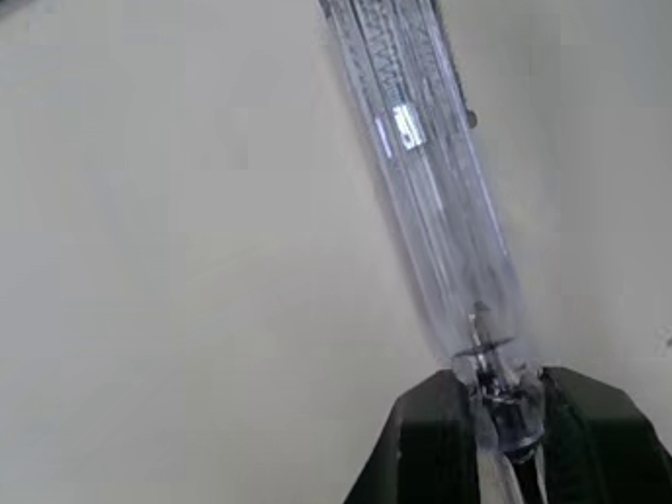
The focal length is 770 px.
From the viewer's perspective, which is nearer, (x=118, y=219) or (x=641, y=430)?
(x=641, y=430)

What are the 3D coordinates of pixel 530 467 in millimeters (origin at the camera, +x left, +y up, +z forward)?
(-26, -29, 97)

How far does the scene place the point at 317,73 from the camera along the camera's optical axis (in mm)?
107

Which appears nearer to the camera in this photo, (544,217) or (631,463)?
(631,463)

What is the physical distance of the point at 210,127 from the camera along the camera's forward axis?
11.0cm

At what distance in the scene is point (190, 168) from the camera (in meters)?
0.109

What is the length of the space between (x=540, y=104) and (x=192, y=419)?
0.063 m

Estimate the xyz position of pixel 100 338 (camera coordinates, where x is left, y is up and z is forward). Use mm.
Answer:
(32, -12, 109)

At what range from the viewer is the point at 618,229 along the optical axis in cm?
9.9

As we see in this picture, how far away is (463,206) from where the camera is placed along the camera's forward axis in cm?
10.0

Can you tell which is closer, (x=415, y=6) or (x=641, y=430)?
(x=641, y=430)

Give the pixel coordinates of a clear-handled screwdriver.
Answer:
[407,149]

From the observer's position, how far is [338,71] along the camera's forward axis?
0.107 metres

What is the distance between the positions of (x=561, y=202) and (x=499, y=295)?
0.015 m

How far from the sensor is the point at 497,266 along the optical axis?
10.0cm

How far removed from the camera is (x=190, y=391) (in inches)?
4.14

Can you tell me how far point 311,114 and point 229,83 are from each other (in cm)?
1.2

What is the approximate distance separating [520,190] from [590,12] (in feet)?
0.087
